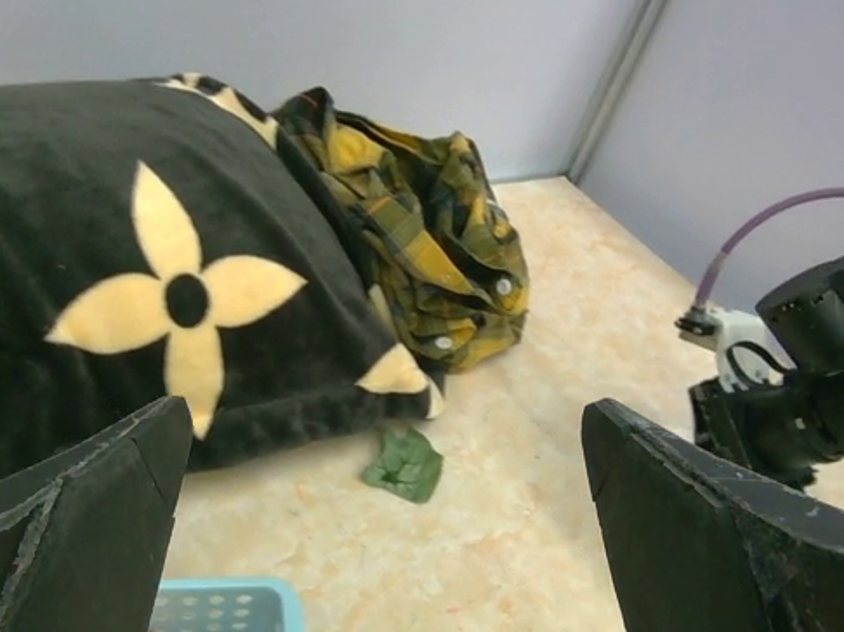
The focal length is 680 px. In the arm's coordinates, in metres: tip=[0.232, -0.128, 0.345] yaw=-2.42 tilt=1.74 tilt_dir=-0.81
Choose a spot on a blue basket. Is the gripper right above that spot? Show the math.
Blue basket: at (231, 627)
Spot straight below the gripper: below the picture
Gap right in the picture ≈ -0.030 m
Gap up in the picture ≈ 0.087 m
Picture right, in the arm's axes = (cos(yaw), sin(yaw)) = (cos(-2.42), sin(-2.42)) = (-0.751, -0.661)
Picture up, in the arm's axes = (-sin(yaw), cos(yaw)) = (0.661, -0.751)
Move = gap right · picture right + gap up · picture up = -0.030 · (-0.751, -0.661) + 0.087 · (0.661, -0.751) = (0.080, -0.046) m
Target = tip + move = (0.232, -0.128) + (0.080, -0.046) = (0.312, -0.174) m
Distance to move = √(0.080² + (-0.046)²) = 0.092 m
Lined up (within 0.02 m)? 0.092 ≥ 0.02, so no
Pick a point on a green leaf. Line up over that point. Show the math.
Green leaf: at (405, 467)
Spot straight below the gripper: below the picture
Gap right in the picture ≈ 0.083 m
Gap up in the picture ≈ 0.248 m
Picture right, in the arm's axes = (cos(yaw), sin(yaw)) = (cos(-2.42), sin(-2.42)) = (-0.751, -0.661)
Picture up, in the arm's axes = (-sin(yaw), cos(yaw)) = (0.661, -0.751)
Move = gap right · picture right + gap up · picture up = 0.083 · (-0.751, -0.661) + 0.248 · (0.661, -0.751) = (0.102, -0.241) m
Target = tip + move = (0.232, -0.128) + (0.102, -0.241) = (0.334, -0.369) m
Distance to move = √(0.102² + (-0.241)²) = 0.262 m
Already lined up (within 0.02 m)? 0.262 ≥ 0.02, so no
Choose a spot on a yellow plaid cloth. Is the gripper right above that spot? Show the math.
Yellow plaid cloth: at (448, 268)
Spot straight below the gripper: below the picture
Gap right in the picture ≈ 0.079 m
Gap up in the picture ≈ 0.309 m
Picture right, in the arm's axes = (cos(yaw), sin(yaw)) = (cos(-2.42), sin(-2.42)) = (-0.751, -0.661)
Picture up, in the arm's axes = (-sin(yaw), cos(yaw)) = (0.661, -0.751)
Move = gap right · picture right + gap up · picture up = 0.079 · (-0.751, -0.661) + 0.309 · (0.661, -0.751) = (0.145, -0.284) m
Target = tip + move = (0.232, -0.128) + (0.145, -0.284) = (0.377, -0.412) m
Distance to move = √(0.145² + (-0.284)²) = 0.319 m
Lined up (within 0.02 m)? 0.319 ≥ 0.02, so no
